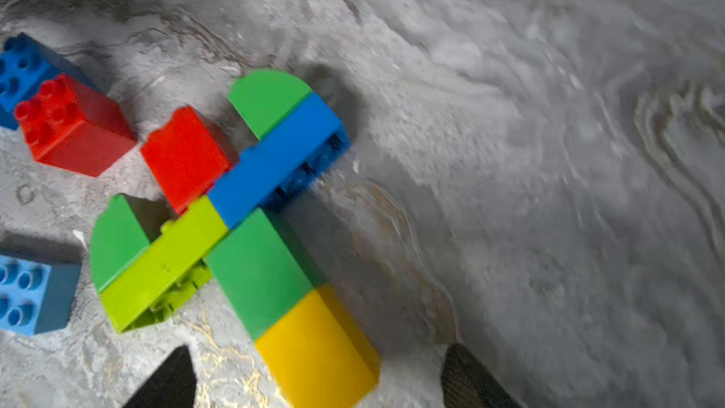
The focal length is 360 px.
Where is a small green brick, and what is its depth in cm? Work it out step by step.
Pixel: (260, 264)
Opposite edges: (230, 233), (291, 308)
Apparent size = √((291 - 230)² + (308 - 233)²) = 97 px
Actual size ≈ 3.9 cm
Distance = focal length · actual size / apparent size = 360 · 3.9 / 97 = 14.5 cm
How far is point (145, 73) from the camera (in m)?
0.220
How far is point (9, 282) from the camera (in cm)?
18.2
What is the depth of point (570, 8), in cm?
17.7
